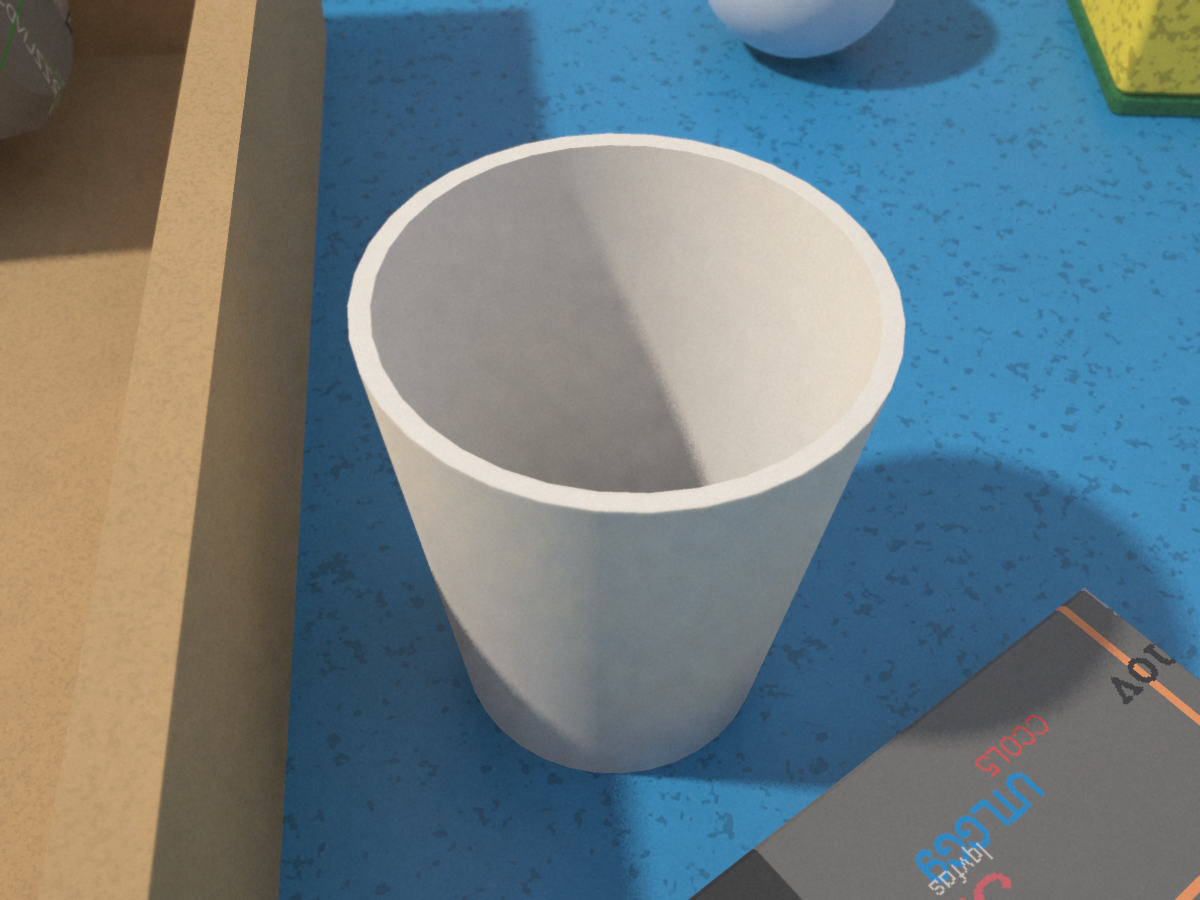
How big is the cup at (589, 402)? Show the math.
Physical size ≈ 9.2 cm
Opposite edges: (466, 665), (710, 145)
Size in the image = √((710 − 466)² + (665 − 145)²) = 574 px
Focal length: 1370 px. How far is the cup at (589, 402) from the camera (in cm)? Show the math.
Distance from the camera = focal length × physical size / size in the image = 1370 × 9.2 / 574 = 22.0 cm
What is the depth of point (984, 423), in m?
0.290
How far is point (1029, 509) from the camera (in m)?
0.275
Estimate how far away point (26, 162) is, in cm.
33.9
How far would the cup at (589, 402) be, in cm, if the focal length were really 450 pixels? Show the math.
Distance from the camera = focal length × physical size / size in the image = 450 × 9.2 / 574 = 7.2 cm
